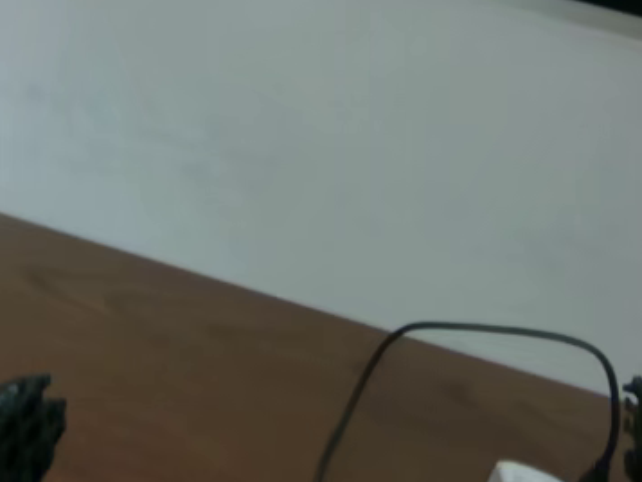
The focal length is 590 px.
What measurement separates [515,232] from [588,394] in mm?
194

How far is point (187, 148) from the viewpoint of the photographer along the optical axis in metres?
0.628

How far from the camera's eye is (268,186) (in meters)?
0.627

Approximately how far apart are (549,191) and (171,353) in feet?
1.305

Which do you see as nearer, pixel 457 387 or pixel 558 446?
pixel 558 446

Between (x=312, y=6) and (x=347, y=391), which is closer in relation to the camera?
(x=347, y=391)

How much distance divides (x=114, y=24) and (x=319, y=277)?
34.5cm

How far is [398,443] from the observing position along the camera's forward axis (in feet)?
1.564

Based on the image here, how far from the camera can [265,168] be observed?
0.622 m

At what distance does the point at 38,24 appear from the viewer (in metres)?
0.611

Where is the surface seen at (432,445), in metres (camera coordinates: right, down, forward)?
(0.092, 0.167, 0.484)

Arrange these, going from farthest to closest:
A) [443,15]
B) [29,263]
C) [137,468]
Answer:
[29,263], [443,15], [137,468]

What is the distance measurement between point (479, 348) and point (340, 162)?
25.5 centimetres

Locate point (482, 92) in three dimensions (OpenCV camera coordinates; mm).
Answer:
(160, -147, 568)

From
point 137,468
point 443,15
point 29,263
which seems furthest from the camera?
point 29,263

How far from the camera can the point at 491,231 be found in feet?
1.994

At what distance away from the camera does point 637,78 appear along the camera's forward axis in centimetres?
54.4

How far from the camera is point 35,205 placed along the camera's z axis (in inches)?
26.53

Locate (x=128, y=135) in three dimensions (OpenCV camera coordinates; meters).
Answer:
(-0.209, -0.115, 0.633)

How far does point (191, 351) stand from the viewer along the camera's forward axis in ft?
1.737

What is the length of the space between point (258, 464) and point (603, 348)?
0.409m

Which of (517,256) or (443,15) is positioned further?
(517,256)

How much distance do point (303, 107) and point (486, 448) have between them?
0.364 m
